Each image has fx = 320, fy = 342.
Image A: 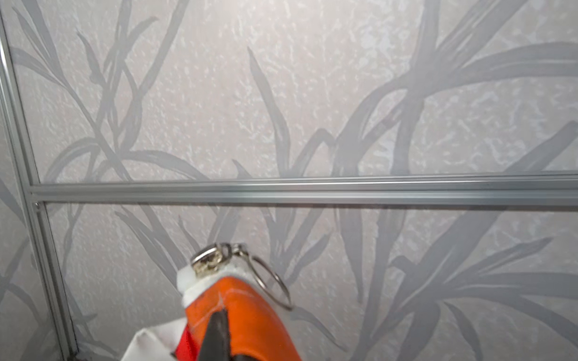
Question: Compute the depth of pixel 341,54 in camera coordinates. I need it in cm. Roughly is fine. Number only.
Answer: 45

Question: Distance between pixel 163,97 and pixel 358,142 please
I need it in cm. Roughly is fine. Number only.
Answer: 33

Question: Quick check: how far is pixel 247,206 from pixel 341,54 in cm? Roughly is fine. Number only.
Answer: 27

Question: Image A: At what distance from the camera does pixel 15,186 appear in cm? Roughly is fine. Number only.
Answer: 62

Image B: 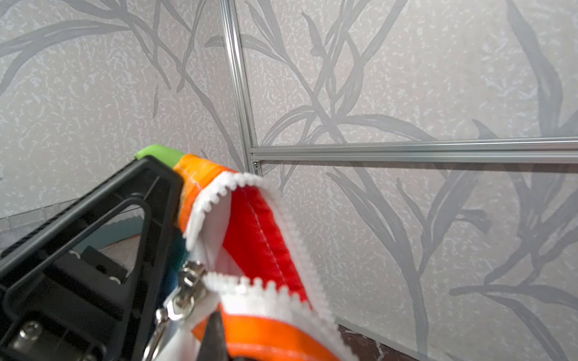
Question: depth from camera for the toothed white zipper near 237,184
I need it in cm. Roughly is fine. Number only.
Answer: 10

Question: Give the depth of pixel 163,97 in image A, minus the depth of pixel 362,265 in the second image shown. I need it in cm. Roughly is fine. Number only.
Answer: -26

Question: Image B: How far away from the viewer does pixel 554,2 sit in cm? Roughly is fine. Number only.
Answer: 48

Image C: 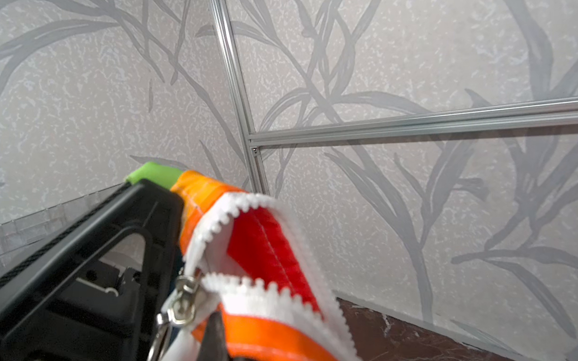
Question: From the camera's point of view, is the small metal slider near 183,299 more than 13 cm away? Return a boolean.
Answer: False

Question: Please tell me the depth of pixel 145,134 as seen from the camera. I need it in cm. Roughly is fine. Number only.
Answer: 68

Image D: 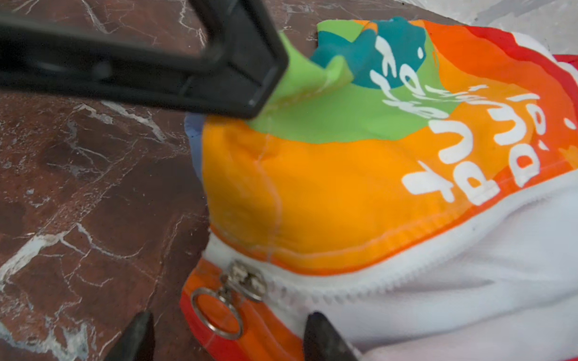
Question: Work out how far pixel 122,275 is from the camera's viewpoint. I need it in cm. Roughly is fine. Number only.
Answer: 17

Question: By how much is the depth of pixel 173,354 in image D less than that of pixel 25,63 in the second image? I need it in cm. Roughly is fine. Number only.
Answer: 33

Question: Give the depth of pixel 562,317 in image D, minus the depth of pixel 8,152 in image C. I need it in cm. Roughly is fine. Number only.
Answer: -31

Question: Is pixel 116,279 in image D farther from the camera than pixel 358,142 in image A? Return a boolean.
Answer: False

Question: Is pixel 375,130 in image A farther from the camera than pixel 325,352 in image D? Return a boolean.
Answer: True

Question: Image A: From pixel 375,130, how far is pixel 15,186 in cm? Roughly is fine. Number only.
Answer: 75

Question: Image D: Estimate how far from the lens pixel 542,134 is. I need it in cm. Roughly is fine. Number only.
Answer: 22

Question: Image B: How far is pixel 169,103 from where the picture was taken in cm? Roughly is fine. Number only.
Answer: 72

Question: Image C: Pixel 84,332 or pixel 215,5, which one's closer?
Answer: pixel 84,332

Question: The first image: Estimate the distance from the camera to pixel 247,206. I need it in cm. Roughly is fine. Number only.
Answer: 55

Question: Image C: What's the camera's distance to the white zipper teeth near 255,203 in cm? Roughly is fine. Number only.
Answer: 10

